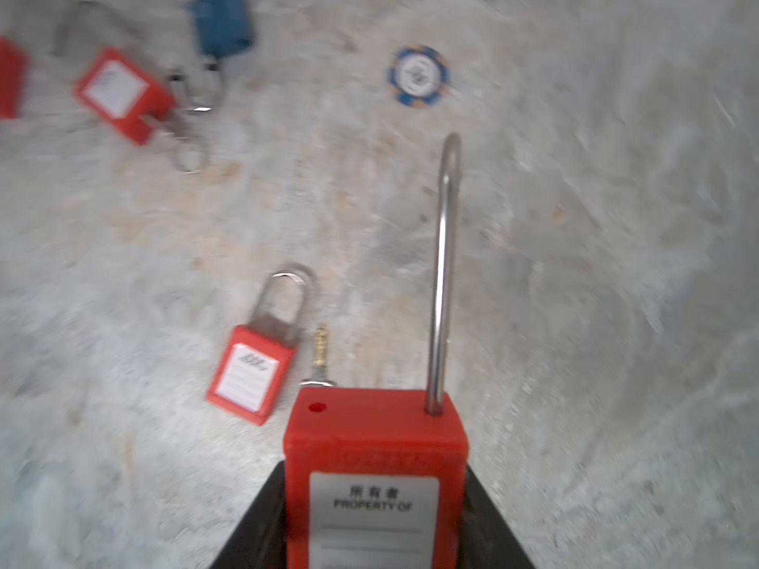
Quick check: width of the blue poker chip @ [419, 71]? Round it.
4 centimeters.

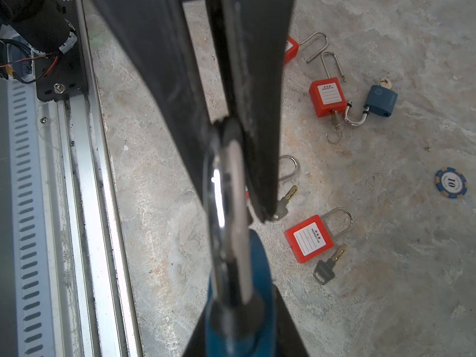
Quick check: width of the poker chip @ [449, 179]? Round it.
4 centimeters.

